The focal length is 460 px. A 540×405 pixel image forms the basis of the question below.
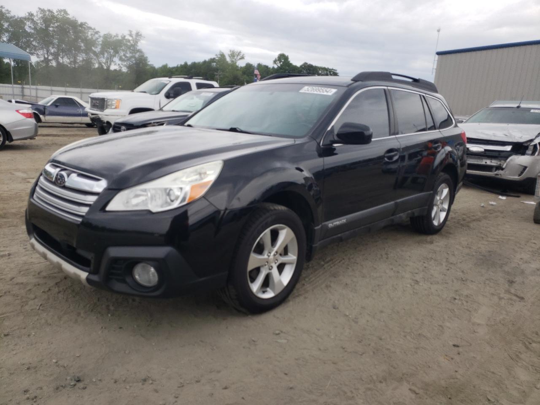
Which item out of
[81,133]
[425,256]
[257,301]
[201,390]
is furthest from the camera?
[81,133]

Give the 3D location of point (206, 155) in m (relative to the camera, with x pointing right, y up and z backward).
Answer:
(-0.43, 0.32, -3.11)

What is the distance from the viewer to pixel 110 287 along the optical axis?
2.79m

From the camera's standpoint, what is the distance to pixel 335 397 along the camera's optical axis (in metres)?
2.50

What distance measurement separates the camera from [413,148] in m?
4.69

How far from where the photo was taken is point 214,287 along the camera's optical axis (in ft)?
9.65

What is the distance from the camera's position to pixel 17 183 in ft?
23.4

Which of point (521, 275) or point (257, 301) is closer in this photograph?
point (257, 301)

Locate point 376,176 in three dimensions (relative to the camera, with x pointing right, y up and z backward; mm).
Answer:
(961, 239, -4188)

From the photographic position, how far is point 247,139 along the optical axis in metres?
3.61

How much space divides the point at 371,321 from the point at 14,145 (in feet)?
37.7

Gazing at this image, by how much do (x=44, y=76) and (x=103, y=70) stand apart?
7.73 metres

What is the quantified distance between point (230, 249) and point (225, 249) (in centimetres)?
5

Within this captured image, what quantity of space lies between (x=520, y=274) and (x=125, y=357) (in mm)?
3714

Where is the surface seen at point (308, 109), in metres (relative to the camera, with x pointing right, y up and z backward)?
(0.33, 0.80, -3.97)

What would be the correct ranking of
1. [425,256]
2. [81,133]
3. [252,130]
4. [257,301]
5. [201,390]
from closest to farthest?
[201,390] → [257,301] → [252,130] → [425,256] → [81,133]

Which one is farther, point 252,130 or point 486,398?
point 252,130

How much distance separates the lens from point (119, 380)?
2.54 metres

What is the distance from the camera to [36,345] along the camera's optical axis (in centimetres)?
280

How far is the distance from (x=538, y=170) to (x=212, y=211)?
770 centimetres

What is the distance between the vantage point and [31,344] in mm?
2816

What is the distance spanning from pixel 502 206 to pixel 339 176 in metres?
5.12

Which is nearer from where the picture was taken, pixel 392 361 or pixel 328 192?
pixel 392 361
